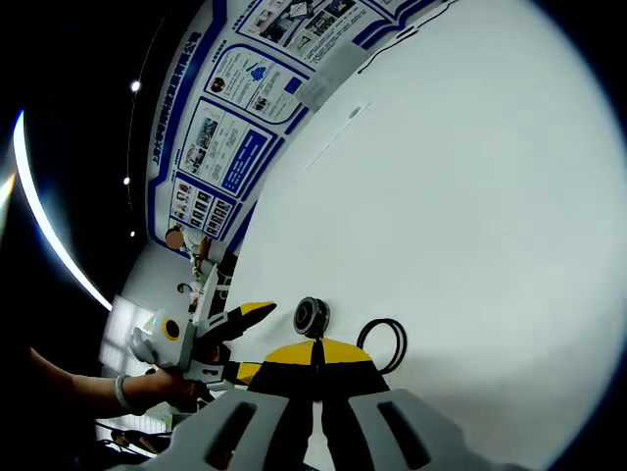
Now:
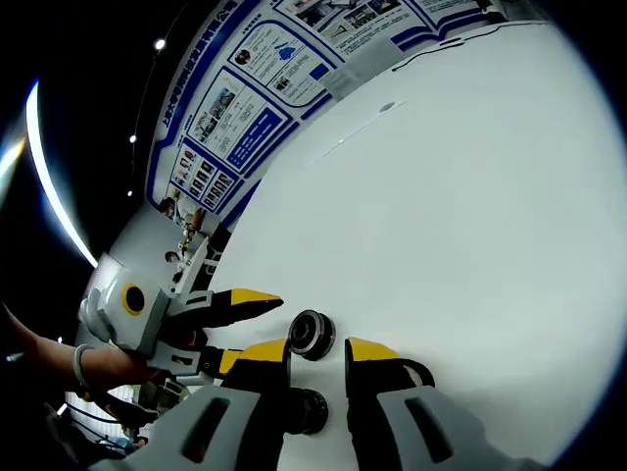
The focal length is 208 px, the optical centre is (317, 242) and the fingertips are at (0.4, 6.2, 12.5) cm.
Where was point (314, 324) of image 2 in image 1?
[311, 307]
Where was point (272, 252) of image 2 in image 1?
[275, 263]
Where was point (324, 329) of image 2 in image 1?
[319, 310]
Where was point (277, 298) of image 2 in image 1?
[271, 303]
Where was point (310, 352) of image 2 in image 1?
[309, 331]
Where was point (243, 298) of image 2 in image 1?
[249, 309]
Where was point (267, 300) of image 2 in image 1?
[265, 306]
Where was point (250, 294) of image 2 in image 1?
[254, 305]
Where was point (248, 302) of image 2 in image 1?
[252, 310]
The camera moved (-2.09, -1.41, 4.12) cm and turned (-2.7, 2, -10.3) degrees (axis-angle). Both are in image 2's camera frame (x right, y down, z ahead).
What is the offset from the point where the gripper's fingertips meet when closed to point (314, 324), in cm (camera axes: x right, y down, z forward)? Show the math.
Same point in image 1: (311, 307)
Lens distortion: small
Corrected for the turn = (311, 307) rotated by (2.7, -2, 10.3) degrees = (293, 294)
Disparity in y = 294 - 324 = -30 px
Pixels from centre = 294 - 242 = 52 px
Depth = (focal length * move down - pixels from centre * move ahead) / disparity = (208 * (-1.41) - 52 * 4.12) / (-30) = (-293.28 - 214.24) / (-30) = -507.52 / (-30) = 16.9 cm
Right of the camera: about -0.2 cm
Down from the camera: about 7.0 cm
Offset = (right, down, depth) - fingertips = (-0.2, 7.0, 16.9) - (0.4, 6.2, 12.5) = (-0.6, 0.8, 4.4) cm
Between the fingers? no
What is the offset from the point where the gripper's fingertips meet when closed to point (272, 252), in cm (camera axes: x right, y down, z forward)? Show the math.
Same point in image 1: (275, 263)
Lens distortion: small
Corrected for the turn = (275, 263) rotated by (2.7, -2, 10.3) degrees = (265, 245)
Disparity in x = 265 - 272 = -7 px, too small to triangulate
Depth by eye: about 36.0 cm
Right of the camera = (x - centre x) * depth / focal length = (272 - 317) * 36.0 / 208 = -7.8 cm
Down from the camera = (y - centre y) * depth / focal length = (252 - 242) * 36.0 / 208 = 1.7 cm
Offset = (right, down, depth) - fingertips = (-7.8, 1.7, 36.0) - (0.4, 6.2, 12.5) = (-8.2, -4.5, 23.5) cm
Between the fingers? no
